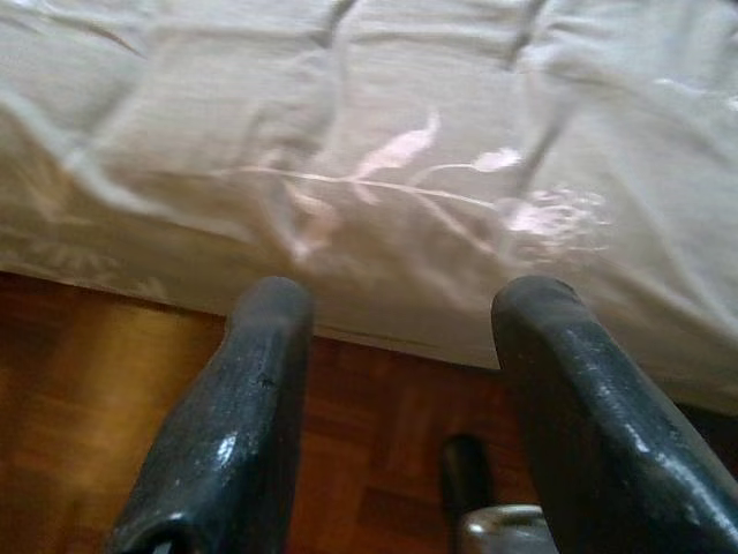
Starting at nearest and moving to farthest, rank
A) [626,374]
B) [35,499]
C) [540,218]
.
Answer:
[626,374]
[540,218]
[35,499]

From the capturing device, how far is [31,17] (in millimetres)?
372

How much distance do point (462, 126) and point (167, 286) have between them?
31.2 cm

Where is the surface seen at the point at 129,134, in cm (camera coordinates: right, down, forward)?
(-18.5, -10.9, 35.0)

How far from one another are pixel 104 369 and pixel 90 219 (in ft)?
1.946

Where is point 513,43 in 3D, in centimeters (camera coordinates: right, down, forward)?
(10.7, -17.7, 34.7)

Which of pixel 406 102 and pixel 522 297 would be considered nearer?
pixel 522 297

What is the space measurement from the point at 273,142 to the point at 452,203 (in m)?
0.140

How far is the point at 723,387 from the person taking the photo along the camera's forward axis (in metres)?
0.325

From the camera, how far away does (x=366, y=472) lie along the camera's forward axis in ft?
2.391

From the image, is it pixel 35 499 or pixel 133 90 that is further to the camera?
pixel 35 499

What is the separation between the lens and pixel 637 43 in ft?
1.113

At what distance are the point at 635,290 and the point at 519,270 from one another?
0.078m

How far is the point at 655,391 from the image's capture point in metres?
0.063

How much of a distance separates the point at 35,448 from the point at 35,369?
0.142m

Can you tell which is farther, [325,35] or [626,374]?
[325,35]

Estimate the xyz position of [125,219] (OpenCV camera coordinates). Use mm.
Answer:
(-192, -44, 357)

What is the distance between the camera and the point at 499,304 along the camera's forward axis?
4.00 inches

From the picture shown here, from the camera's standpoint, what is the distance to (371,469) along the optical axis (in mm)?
729

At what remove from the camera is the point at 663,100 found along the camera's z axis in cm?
32.6

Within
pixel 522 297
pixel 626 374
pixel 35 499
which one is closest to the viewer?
pixel 626 374

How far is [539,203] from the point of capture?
1.044ft
